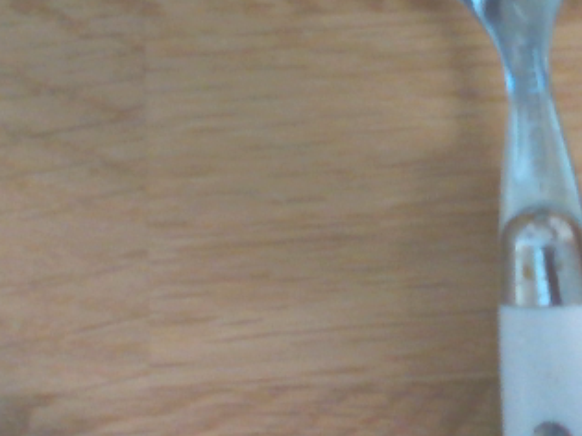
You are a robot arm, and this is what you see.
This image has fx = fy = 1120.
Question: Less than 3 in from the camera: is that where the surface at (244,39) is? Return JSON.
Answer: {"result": false}

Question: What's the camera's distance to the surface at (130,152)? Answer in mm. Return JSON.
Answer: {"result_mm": 151}

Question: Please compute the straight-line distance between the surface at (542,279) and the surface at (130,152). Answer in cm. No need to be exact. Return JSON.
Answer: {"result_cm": 6}

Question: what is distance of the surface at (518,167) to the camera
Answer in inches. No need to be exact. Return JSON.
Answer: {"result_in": 6}

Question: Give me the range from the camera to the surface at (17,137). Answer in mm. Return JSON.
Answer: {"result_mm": 149}

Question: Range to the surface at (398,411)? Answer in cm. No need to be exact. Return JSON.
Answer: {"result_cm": 16}

